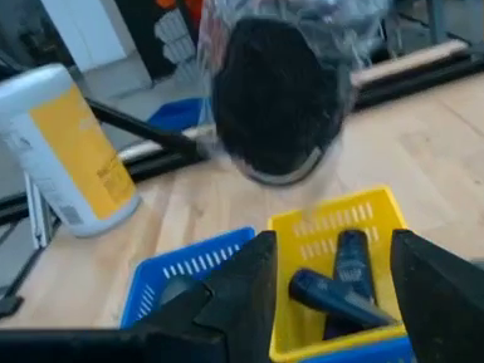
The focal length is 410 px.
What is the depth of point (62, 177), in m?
0.510
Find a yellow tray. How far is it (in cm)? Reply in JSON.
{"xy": [365, 211], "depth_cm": 36.8}
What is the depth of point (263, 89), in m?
0.179
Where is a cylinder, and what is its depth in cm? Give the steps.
Location: (33, 106)
Edge pixels: (27, 173), (98, 125)
Apparent span = √((98 − 27)² + (173 − 125)²) = 86 px
Actual span ≈ 10.3 cm
Depth = focal length × actual span ÷ apparent span = 410 × 10.3 ÷ 86 = 49.1 cm
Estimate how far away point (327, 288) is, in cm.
30.0
